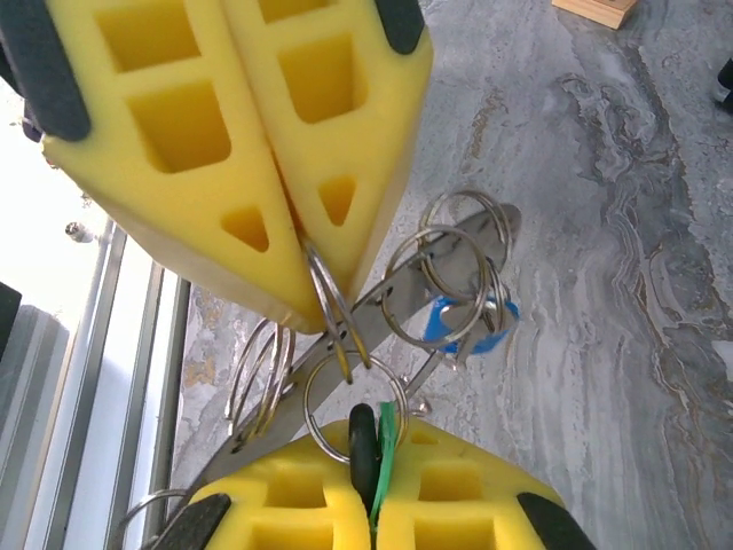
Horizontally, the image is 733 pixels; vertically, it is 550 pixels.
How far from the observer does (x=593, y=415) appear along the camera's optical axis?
219 mm

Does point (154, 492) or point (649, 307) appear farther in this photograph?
point (649, 307)

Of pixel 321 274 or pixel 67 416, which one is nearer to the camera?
pixel 321 274

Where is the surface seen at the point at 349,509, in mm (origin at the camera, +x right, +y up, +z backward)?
(-2, -32, -60)

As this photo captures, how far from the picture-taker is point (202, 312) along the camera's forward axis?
262 millimetres

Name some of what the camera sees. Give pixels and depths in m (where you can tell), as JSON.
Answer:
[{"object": "keyring", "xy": [395, 303]}, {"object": "green key", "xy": [388, 440], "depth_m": 0.074}, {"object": "blue key", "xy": [472, 332]}]

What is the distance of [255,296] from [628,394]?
226mm

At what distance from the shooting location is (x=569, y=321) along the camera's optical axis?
24.3cm

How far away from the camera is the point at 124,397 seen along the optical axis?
24.2 centimetres

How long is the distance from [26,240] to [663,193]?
415mm

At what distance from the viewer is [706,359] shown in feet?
0.749

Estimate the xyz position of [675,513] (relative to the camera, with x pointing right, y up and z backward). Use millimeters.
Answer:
(137, -106, -197)

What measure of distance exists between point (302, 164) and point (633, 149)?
31.2 cm

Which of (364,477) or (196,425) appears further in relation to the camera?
(196,425)

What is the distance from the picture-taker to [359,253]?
0.059 m

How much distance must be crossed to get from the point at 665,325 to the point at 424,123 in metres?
0.200

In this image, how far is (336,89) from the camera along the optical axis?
0.063m

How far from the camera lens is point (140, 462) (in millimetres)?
225
